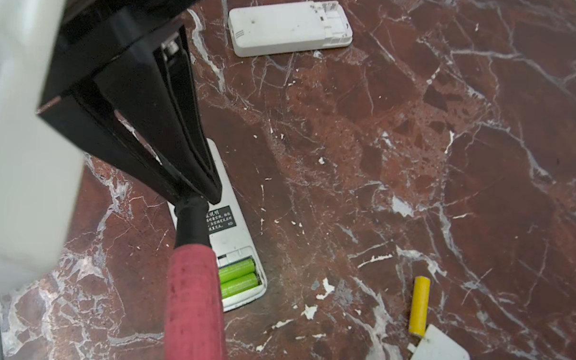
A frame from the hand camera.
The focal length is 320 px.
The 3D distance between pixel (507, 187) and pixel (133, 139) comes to 35cm.
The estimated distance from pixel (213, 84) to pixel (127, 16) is 24cm.
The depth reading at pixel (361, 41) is 40cm.
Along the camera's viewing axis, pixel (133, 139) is 13cm out.
